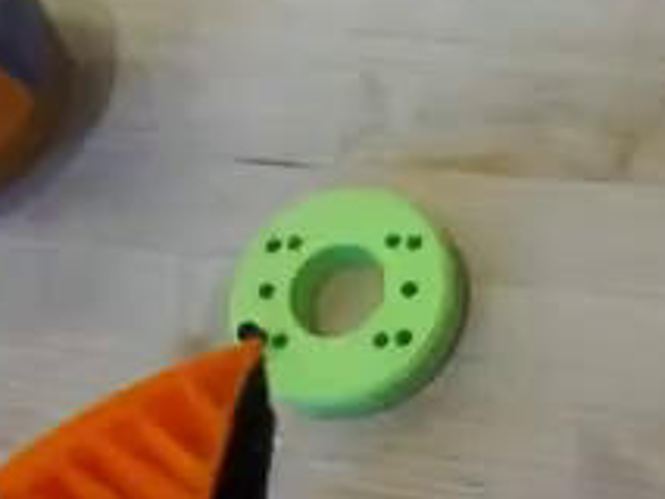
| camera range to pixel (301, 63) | 508 millimeters. |
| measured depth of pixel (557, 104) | 454 millimeters. |
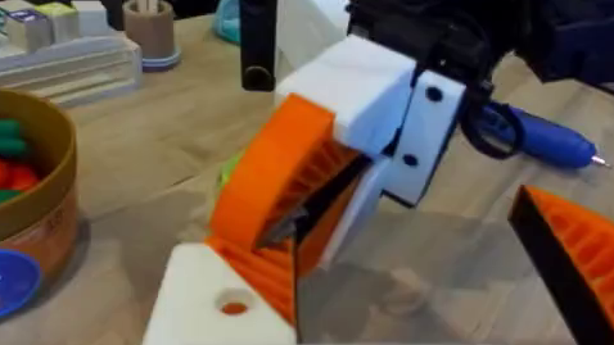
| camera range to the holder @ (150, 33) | 563 millimeters. |
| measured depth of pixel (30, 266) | 275 millimeters. |
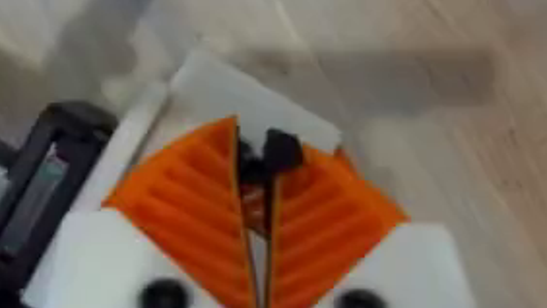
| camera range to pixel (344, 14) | 381 millimeters. |
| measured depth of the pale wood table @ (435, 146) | 390 millimeters. |
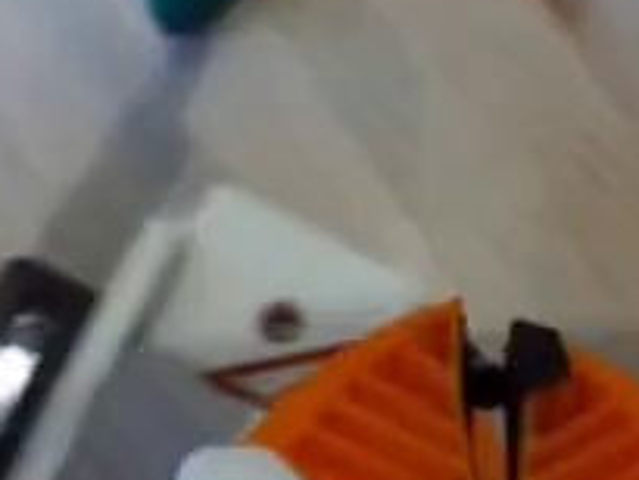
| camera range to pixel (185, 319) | 251 millimeters. |
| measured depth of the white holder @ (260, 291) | 253 millimeters. |
